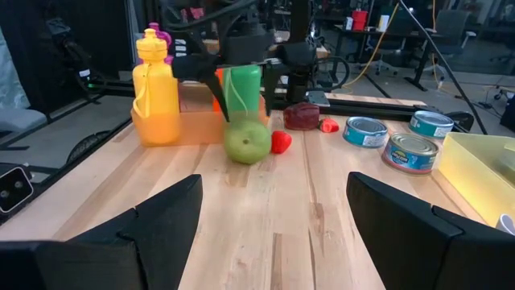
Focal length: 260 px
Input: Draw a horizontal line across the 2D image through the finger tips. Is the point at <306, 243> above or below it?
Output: In the 2D image, the point at <306, 243> is below the finger tips.
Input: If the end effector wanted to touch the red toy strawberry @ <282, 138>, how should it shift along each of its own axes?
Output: The gripper should go 3.5 cm to the right, 10.6 cm down and 35.7 cm forward.
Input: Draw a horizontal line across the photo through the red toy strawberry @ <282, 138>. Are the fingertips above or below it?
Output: The fingertips appear below the red toy strawberry @ <282, 138> in the photo.
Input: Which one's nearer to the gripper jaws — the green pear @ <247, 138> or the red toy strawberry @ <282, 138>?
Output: My pick is the green pear.
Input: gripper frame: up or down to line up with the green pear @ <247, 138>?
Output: For pointing at the green pear @ <247, 138>, the required vertical shift in the gripper's own frame is down.
